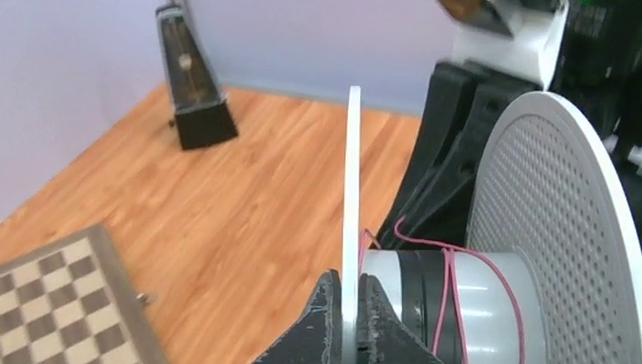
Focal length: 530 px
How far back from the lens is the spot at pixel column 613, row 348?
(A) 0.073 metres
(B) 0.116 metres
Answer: B
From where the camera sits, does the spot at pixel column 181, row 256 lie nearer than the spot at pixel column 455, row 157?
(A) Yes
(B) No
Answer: B
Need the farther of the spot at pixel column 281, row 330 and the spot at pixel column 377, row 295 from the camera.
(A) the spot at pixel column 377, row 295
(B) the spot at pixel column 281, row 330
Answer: B
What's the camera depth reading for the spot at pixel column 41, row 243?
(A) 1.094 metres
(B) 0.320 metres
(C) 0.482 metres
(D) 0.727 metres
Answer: D
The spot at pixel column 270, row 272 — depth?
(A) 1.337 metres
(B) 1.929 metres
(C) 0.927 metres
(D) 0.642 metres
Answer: D
